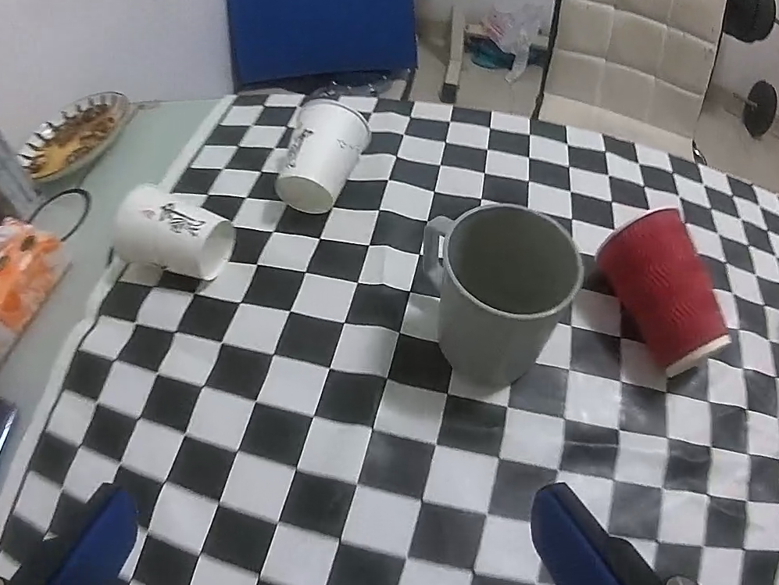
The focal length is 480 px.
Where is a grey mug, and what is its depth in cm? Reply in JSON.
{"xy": [508, 272], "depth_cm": 30.3}
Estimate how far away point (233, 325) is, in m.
0.377
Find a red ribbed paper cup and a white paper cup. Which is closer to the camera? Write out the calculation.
Red ribbed paper cup: pixel (651, 262), depth ≈ 28.2 cm
White paper cup: pixel (330, 138), depth ≈ 38.9 cm
Comparison: 28.2 < 38.9
Closer: red ribbed paper cup
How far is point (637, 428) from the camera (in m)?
0.296
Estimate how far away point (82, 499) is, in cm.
32.1
